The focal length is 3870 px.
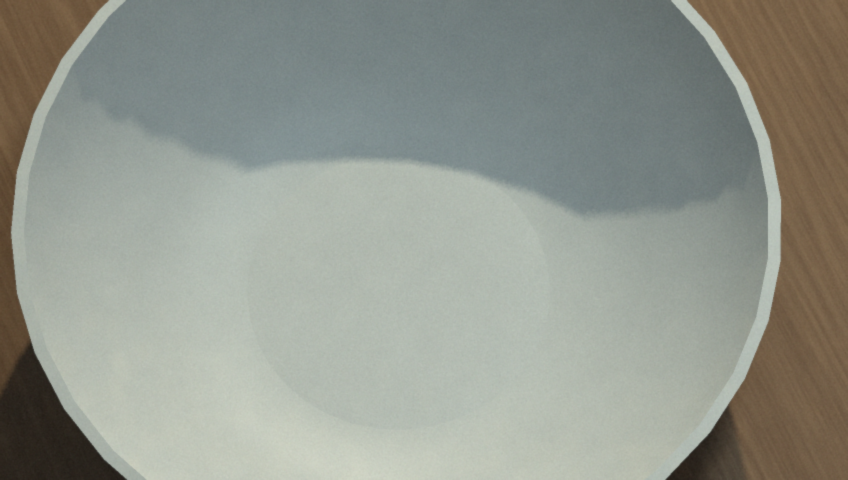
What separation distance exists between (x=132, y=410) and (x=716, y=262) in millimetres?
145

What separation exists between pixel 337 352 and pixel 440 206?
0.154 feet

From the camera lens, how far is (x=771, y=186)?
36.22 inches

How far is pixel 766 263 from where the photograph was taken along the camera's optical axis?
0.91 m

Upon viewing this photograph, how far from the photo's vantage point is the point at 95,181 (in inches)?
37.21

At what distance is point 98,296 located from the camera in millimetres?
936

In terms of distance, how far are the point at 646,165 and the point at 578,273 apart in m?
0.03

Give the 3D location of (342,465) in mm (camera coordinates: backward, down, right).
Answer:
(-935, 55, -20)

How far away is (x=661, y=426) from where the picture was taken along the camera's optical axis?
0.92m

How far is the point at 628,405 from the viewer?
930 mm

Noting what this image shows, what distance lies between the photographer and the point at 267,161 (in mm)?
970

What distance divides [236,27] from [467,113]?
6.2 centimetres

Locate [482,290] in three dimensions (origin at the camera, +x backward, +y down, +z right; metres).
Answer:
(-0.956, 0.012, 0.014)

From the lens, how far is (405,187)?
96.8 cm

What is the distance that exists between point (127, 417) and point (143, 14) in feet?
0.34

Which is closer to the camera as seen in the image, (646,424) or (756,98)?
(646,424)

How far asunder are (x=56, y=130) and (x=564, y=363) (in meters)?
0.14

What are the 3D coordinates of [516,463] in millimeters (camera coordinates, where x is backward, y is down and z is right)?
(-932, 54, 22)

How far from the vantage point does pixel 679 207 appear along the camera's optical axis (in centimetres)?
94.8
